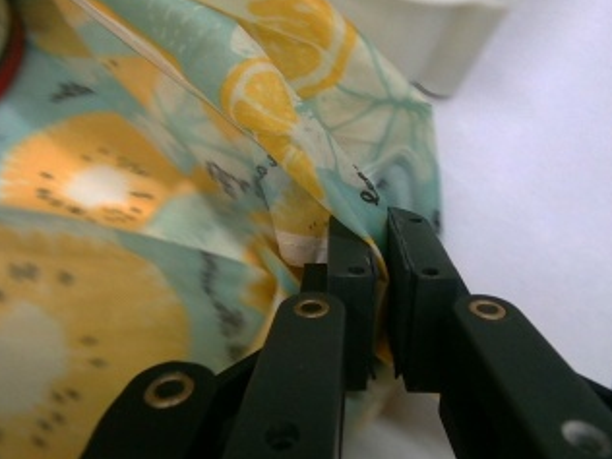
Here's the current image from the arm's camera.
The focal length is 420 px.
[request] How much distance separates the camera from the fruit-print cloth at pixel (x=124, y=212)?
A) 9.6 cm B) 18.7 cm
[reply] A)
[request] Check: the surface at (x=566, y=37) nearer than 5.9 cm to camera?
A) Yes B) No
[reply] B)
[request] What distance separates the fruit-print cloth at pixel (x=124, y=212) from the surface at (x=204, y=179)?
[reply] 1.9 cm
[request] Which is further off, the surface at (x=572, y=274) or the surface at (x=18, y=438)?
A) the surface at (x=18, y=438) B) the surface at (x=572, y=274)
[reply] B)
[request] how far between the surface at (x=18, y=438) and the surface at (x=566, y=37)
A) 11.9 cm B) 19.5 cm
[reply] B)
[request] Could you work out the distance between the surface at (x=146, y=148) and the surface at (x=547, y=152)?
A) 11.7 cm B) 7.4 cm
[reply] A)
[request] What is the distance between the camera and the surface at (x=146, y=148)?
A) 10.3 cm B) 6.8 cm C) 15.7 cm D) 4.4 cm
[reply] A)
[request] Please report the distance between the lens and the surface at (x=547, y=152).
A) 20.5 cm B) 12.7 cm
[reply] B)
